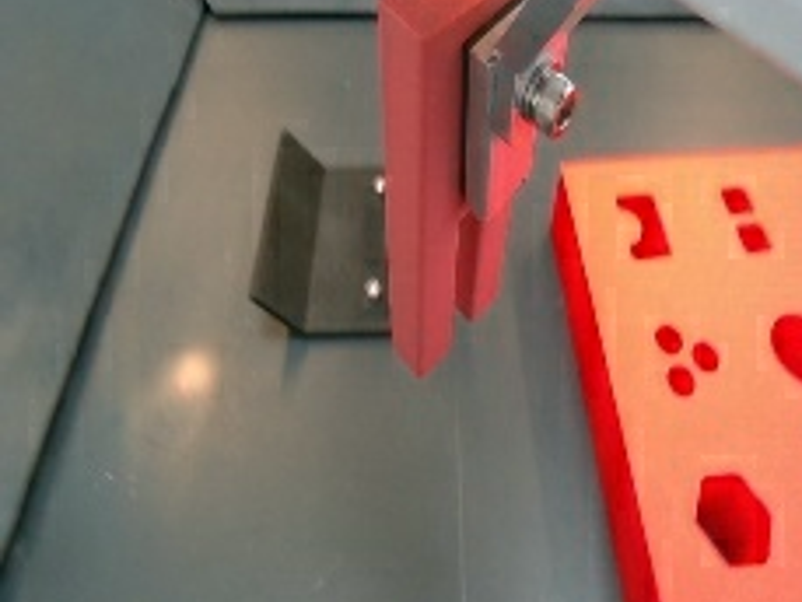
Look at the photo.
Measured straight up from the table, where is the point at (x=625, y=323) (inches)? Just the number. 2.0
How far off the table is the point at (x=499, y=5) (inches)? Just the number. 9.3
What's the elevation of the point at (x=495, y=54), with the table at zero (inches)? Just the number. 9.3
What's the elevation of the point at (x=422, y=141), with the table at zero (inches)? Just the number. 8.6
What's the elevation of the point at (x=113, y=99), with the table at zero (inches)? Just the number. 1.5
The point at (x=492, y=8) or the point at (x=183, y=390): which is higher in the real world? point at (x=492, y=8)
